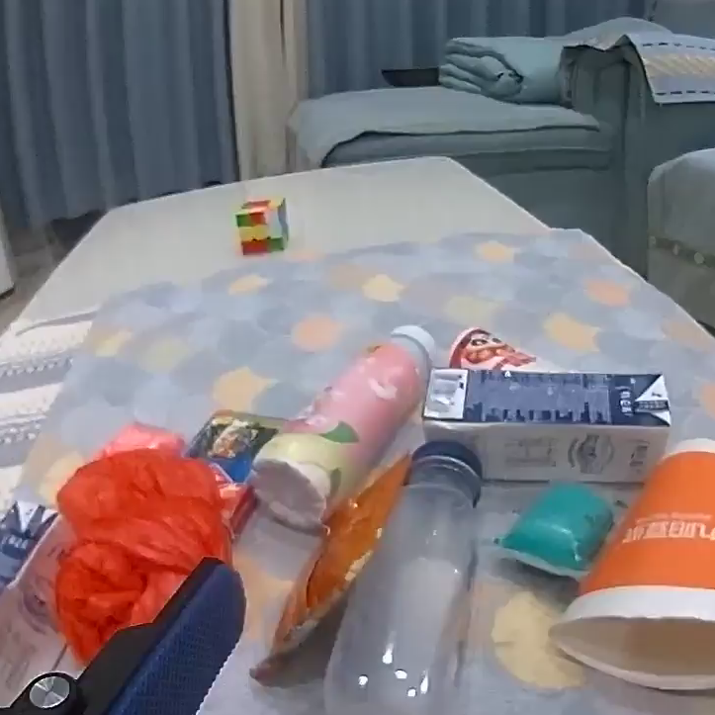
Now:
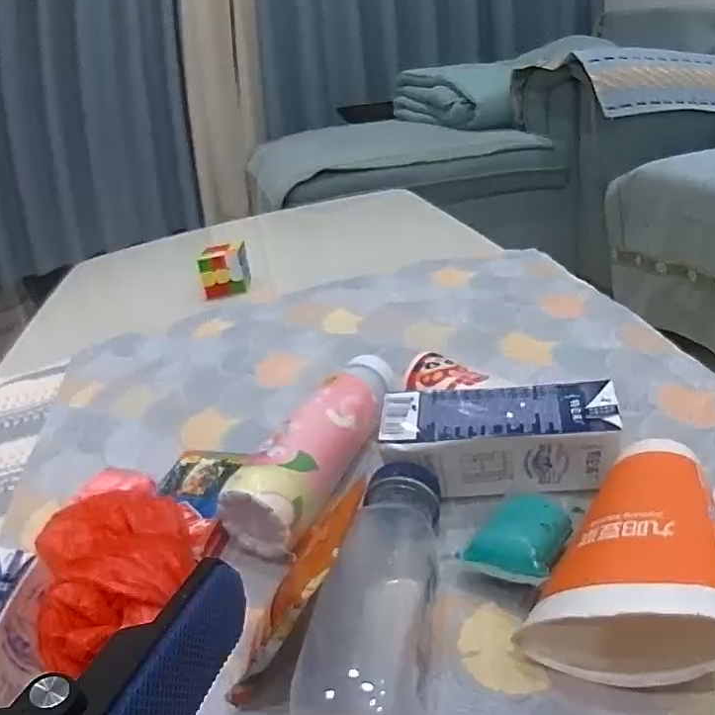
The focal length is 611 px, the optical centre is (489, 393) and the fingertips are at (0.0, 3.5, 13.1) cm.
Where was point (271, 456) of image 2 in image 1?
[310, 424]
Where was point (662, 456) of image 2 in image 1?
[709, 457]
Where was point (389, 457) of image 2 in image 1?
[433, 434]
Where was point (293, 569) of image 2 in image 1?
[330, 544]
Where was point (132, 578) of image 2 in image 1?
[159, 542]
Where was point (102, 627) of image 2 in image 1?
[126, 592]
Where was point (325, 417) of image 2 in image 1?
[368, 388]
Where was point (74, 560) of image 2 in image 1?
[99, 519]
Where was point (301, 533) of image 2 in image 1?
[336, 505]
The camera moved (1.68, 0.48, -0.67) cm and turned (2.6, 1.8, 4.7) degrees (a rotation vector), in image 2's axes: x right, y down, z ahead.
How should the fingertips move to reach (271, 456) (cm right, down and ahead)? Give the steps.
Match in image 1: (310, 424)
Lens distortion: too large to triangulate
Estimated depth ≈ 31.4 cm
Right of the camera ≈ -11.8 cm
Down from the camera ≈ 3.4 cm
From the fingertips = (right, down, depth) − fingertips = (-11.8, 3.4, 31.4) − (0.0, 3.5, 13.1) = (-11.8, -0.1, 18.3) cm
Between the fingers? no
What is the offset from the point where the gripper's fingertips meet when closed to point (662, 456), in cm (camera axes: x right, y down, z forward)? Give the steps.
Match in image 1: (709, 457)
Lens distortion: too large to triangulate
Estimated depth ≈ 29.2 cm
Right of the camera ≈ 8.5 cm
Down from the camera ≈ 3.1 cm
From the fingertips = (right, down, depth) − fingertips = (8.5, 3.1, 29.2) − (0.0, 3.5, 13.1) = (8.5, -0.4, 16.1) cm
Between the fingers? no
